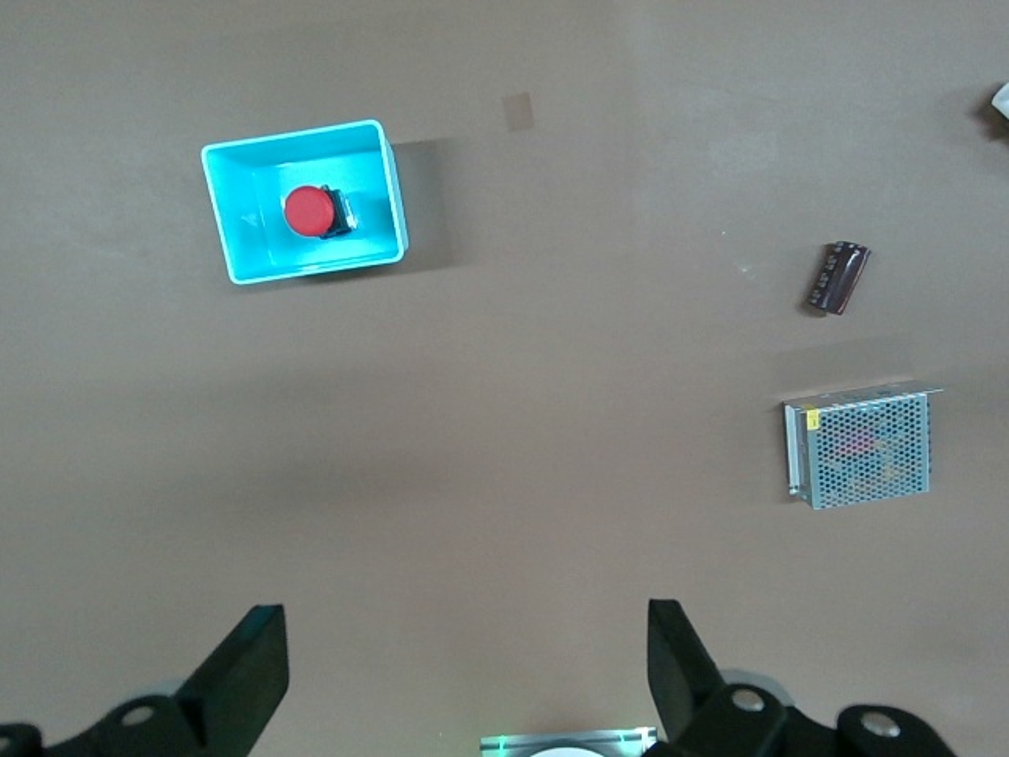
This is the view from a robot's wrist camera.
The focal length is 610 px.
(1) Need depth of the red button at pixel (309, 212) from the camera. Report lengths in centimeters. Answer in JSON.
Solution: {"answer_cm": 47.5}
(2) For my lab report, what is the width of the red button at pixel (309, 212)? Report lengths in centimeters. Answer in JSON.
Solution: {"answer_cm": 3.9}
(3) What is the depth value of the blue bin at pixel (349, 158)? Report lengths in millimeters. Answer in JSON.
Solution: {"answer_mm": 541}
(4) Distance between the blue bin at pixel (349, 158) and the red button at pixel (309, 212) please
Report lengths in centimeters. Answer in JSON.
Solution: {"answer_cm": 9.5}
